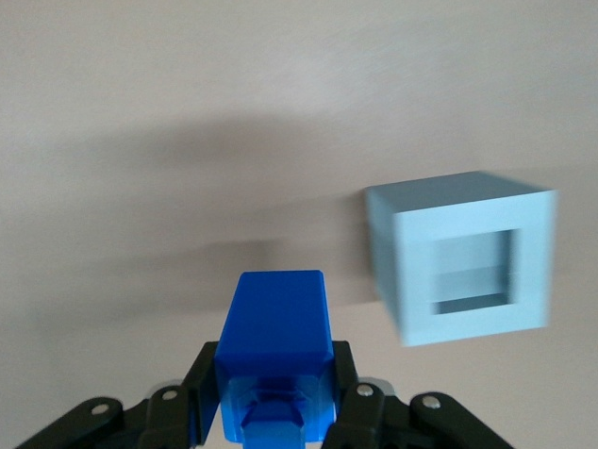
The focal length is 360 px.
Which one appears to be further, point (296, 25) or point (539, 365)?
point (539, 365)

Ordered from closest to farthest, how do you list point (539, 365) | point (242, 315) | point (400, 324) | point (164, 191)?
point (242, 315) < point (400, 324) < point (164, 191) < point (539, 365)

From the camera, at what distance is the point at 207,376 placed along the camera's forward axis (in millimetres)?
126

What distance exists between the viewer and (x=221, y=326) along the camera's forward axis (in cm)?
31.0

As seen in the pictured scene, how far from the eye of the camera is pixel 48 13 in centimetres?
23.9

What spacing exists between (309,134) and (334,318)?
0.15 metres

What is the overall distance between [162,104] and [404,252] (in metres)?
0.19

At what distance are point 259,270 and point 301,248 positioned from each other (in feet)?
0.13

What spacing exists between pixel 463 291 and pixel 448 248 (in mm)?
33

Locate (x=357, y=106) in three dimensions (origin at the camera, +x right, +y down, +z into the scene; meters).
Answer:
(0.042, -0.086, 0.263)

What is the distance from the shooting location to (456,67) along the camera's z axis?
258mm

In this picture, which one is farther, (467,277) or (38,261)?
(38,261)

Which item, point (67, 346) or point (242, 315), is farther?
point (67, 346)

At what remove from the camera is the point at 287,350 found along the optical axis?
13.8cm

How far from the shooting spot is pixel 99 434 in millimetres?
96

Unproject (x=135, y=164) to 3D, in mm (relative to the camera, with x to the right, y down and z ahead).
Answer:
(-121, -44, 269)

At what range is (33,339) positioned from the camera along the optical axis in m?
0.31

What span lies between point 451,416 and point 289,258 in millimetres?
210

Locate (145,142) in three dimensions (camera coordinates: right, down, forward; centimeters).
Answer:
(-11.2, -6.0, 26.5)

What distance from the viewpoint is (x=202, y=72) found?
253 mm

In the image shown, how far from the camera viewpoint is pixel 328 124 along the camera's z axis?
0.27 meters

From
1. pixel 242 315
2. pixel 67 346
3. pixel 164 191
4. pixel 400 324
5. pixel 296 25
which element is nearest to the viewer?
pixel 242 315

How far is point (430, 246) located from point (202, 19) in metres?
0.21
